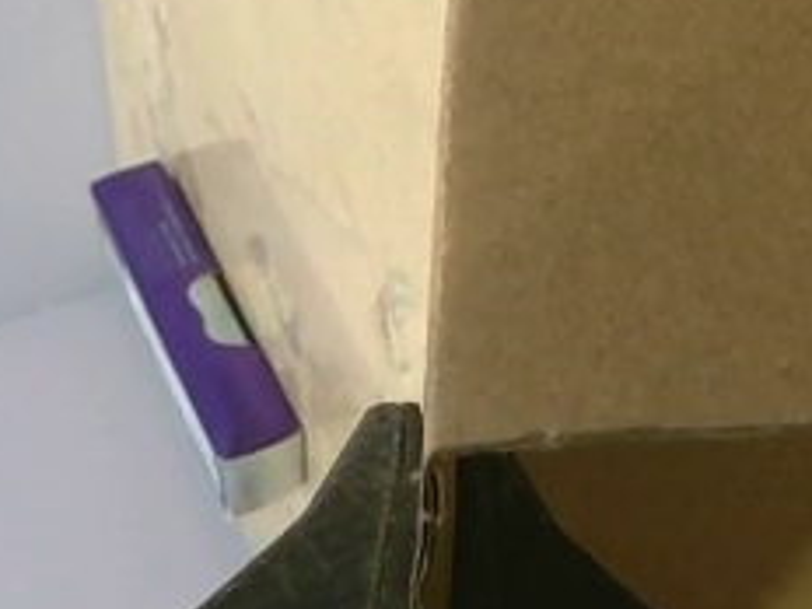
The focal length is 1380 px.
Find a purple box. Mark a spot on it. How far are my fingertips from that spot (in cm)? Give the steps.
Where the fingertips would meet: pixel (438, 442), depth ~ 14.9 cm
Purple box: pixel (239, 414), depth ~ 61.6 cm
Ahead = object depth - fingertip depth = 61.6 - 14.9 = 46.7 cm
Right of the fingertips ~ -9.3 cm
Down from the fingertips ~ 4.4 cm
Distance = sqrt(ahead**2 + right**2 + down**2) = sqrt(46.7**2 + (-9.3)**2 + 4.4**2) = 47.8 cm
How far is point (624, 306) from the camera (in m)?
0.09
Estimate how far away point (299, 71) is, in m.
0.44
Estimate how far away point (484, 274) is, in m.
0.09
